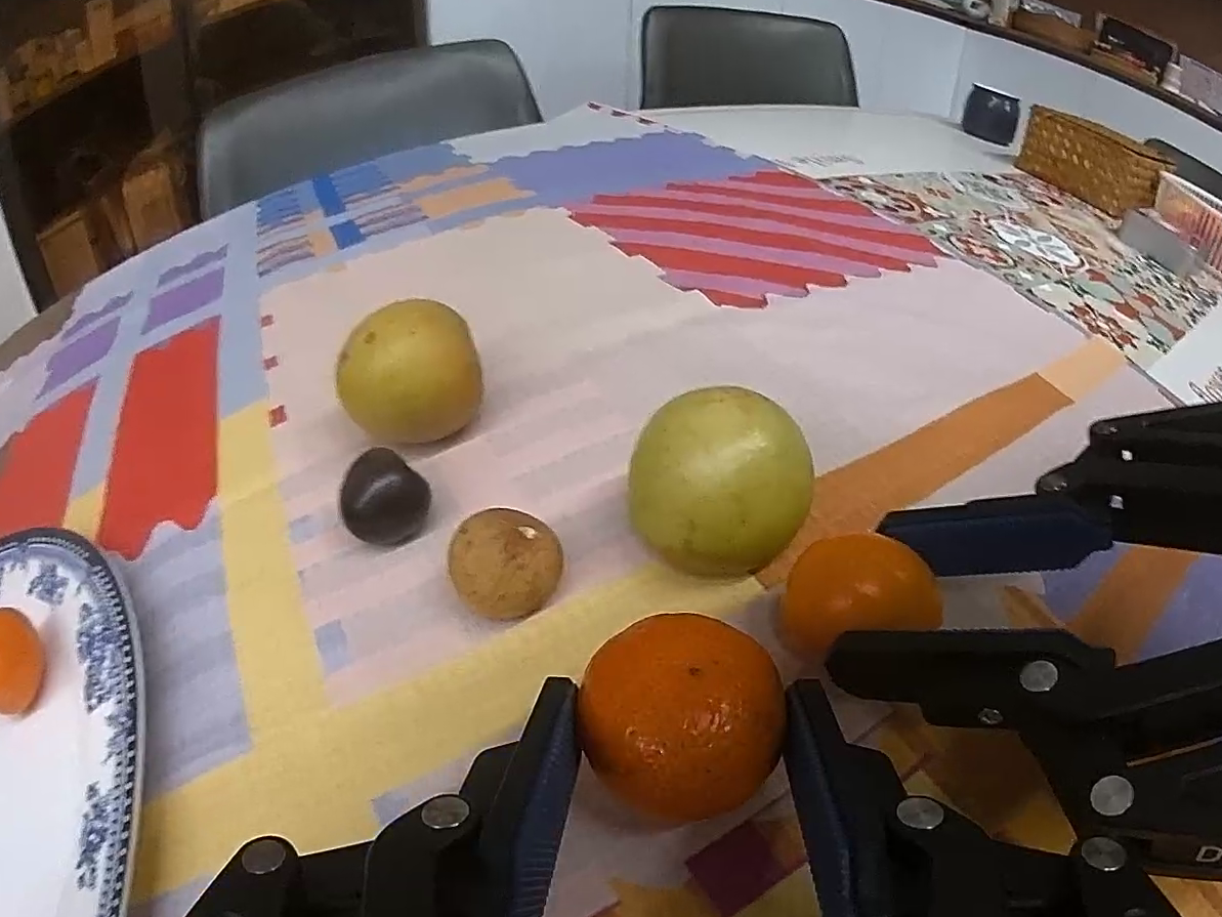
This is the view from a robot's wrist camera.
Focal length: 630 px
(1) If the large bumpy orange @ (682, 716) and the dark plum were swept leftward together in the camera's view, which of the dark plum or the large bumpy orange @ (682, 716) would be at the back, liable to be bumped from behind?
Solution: The large bumpy orange.
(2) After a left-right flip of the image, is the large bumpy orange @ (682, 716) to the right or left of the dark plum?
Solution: Left.
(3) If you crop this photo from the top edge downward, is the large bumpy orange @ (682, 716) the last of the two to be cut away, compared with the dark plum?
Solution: Yes.
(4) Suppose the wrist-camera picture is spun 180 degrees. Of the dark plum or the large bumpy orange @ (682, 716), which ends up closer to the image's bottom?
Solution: The dark plum.
